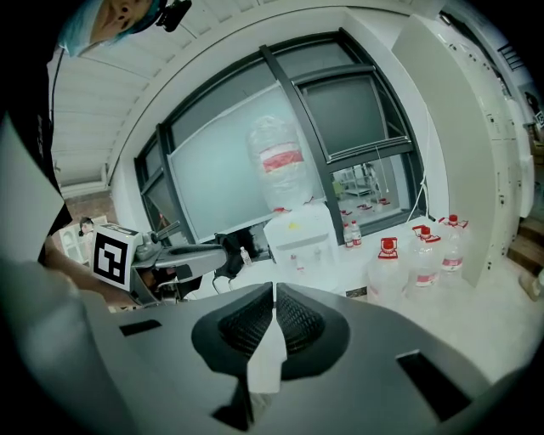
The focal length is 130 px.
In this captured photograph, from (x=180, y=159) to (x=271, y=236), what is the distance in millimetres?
1756

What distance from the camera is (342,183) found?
4.006 feet

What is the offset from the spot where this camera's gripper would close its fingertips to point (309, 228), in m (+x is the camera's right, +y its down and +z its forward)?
(0.167, -0.003, 0.459)

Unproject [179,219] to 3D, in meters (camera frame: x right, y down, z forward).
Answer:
(-1.301, 0.037, 1.538)

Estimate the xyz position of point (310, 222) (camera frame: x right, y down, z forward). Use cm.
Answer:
(16.2, 2.3, 55.8)

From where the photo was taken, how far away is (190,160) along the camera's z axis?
1407 mm

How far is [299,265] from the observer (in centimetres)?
65.7

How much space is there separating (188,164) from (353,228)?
198.8cm

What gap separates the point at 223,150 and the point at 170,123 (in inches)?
51.24

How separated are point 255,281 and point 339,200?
117.4 centimetres

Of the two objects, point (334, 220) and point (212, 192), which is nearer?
point (334, 220)

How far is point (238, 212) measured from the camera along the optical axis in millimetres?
1403

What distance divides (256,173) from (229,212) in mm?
899

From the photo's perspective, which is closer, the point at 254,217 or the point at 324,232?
the point at 324,232

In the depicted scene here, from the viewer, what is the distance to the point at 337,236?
1128 mm

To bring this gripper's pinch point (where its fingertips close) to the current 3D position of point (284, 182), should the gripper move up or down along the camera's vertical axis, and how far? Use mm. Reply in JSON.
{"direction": "up", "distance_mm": 215}

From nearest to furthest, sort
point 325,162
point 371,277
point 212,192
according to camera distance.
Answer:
point 371,277, point 325,162, point 212,192

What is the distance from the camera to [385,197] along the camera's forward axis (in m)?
1.221

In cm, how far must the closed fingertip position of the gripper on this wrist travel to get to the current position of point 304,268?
61.4

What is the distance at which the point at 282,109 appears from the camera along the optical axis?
3.452 feet

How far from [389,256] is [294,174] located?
70.8cm

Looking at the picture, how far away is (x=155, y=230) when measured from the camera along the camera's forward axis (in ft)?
6.106

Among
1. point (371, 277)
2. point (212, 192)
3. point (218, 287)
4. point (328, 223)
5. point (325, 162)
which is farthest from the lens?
point (212, 192)

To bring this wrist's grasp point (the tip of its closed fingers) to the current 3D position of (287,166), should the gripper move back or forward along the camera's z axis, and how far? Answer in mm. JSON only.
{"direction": "forward", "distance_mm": 461}

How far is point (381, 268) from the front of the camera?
2.002 feet

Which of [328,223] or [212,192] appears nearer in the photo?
[328,223]

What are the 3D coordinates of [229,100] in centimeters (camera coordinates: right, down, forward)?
(-52.2, -137.3, 116.2)
